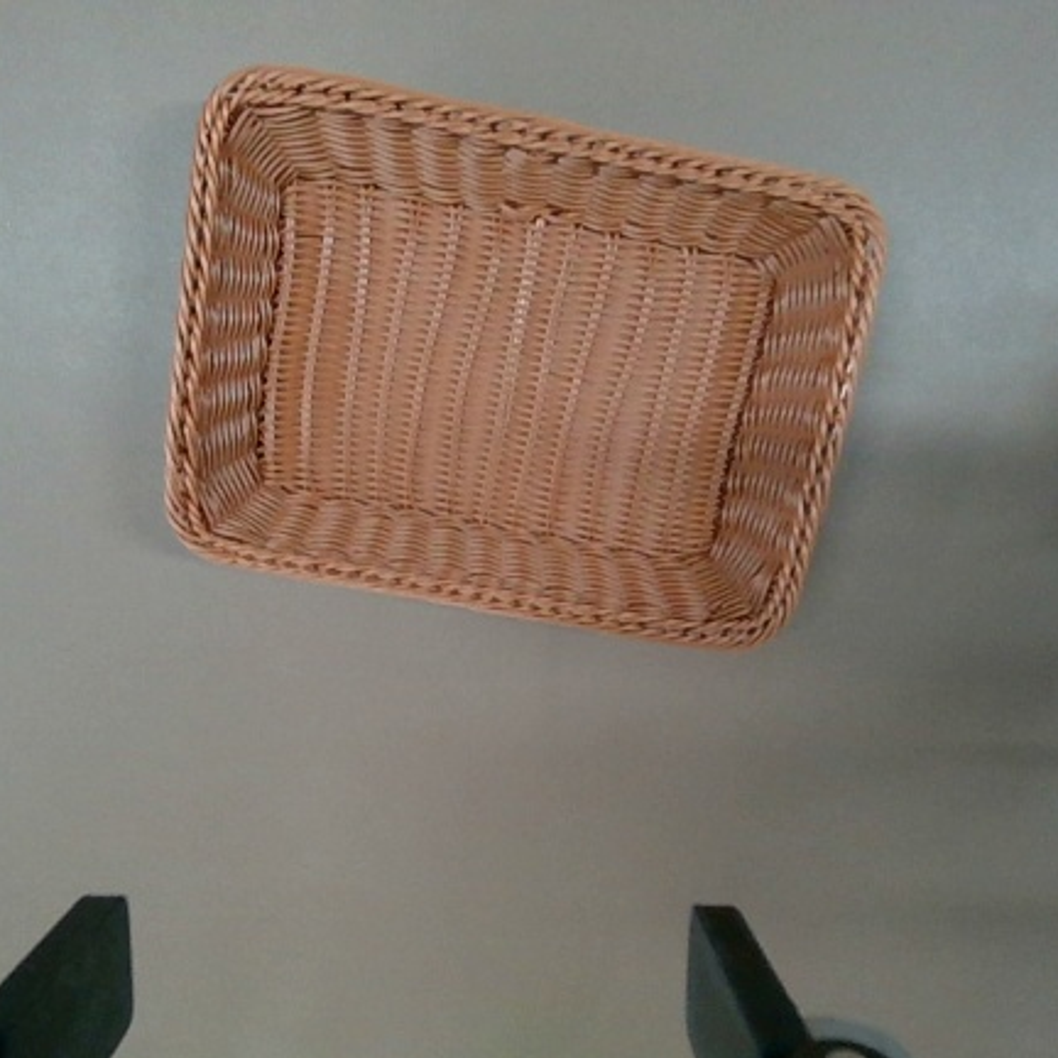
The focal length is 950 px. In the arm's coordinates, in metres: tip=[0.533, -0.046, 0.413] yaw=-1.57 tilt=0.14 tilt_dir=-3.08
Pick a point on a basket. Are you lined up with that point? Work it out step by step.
Basket: at (520, 366)
Where the gripper would land: (445, 557)
Gap right in the image ≈ 0.046 m
Gap up in the image ≈ 0.104 m
Image right, in the arm's axes = (cos(yaw), sin(yaw)) = (cos(-1.57), sin(-1.57)) = (0.001, -1.000)
Image up, in the arm's axes = (-sin(yaw), cos(yaw)) = (1.000, 0.001)
Move = gap right × image right + gap up × image up = 0.046 × (0.001, -1.000) + 0.104 × (1.000, 0.001) = (0.104, -0.046) m
New position = tip + move = (0.533, -0.046) + (0.104, -0.046) = (0.637, -0.092) m
Distance to move = √(0.104² + (-0.046)²) = 0.114 m
Lined up (within 0.02 m)? 0.114 ≥ 0.02, so no
